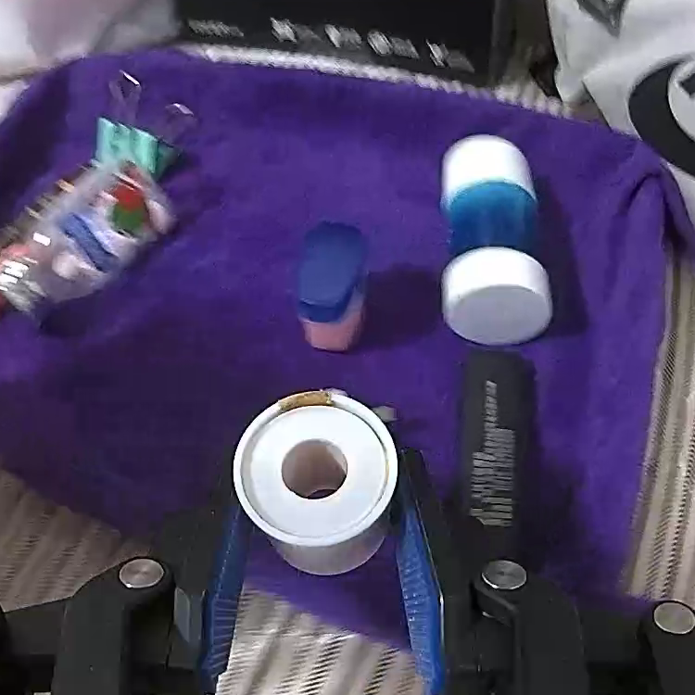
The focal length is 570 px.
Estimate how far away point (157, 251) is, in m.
0.240
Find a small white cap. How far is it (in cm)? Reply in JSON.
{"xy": [499, 303], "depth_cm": 17.7}
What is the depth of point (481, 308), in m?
0.180
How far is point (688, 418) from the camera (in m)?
0.177
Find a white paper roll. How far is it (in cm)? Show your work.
Location: (319, 461)
Opposite edges: (263, 531), (383, 425)
Apparent size = sqrt((383 - 263)^2 + (531 - 425)^2) = 160 px
Actual size: about 2.9 cm
Distance = focal length * actual size / apparent size = 570 * 2.9 / 160 = 10.3 cm
